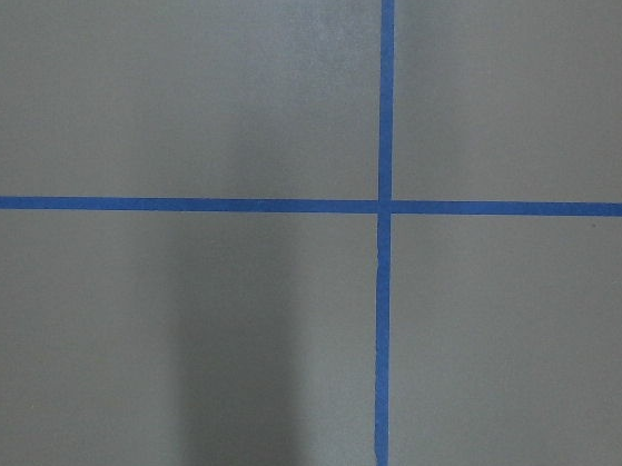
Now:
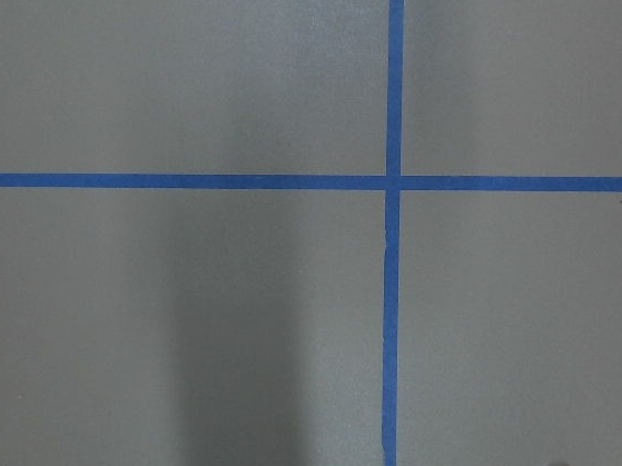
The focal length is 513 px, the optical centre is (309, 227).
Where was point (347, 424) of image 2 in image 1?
[342, 432]
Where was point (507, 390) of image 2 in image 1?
[491, 400]
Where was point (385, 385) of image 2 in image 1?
[377, 395]
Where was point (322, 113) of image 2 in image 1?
[319, 144]
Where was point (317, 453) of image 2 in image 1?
[314, 459]
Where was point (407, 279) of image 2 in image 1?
[398, 296]
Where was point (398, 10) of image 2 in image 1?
[389, 51]
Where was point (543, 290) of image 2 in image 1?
[523, 307]
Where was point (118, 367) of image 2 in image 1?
[128, 378]
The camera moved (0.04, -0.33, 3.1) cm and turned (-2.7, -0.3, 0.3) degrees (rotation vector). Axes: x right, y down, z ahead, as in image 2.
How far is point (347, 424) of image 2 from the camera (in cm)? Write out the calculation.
Match in image 1: (342, 432)
Lens distortion: small
Without the rotation = (342, 432) rotated by (2.7, 0.3, -0.3) degrees = (345, 404)
Disparity in y = 404 - 424 = -20 px
Pixels from centre = 404 - 227 = 177 px
Depth = (focal length * move down - pixels from centre * move ahead) / disparity = (513 * (-0.33) - 177 * 3.1) / (-20) = (-169.29 - 548.7) / (-20) = -717.99 / (-20) = 35.9 cm
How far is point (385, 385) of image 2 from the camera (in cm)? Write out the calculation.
Match in image 1: (377, 395)
Lens distortion: small
Without the rotation = (377, 395) rotated by (2.7, 0.3, -0.3) degrees = (380, 368)
Disparity in y = 368 - 385 = -17 px
Pixels from centre = 368 - 227 = 141 px
Depth = (focal length * move down - pixels from centre * move ahead) / disparity = (513 * (-0.33) - 141 * 3.1) / (-17) = (-169.29 - 437.1) / (-17) = -606.39 / (-17) = 35.7 cm
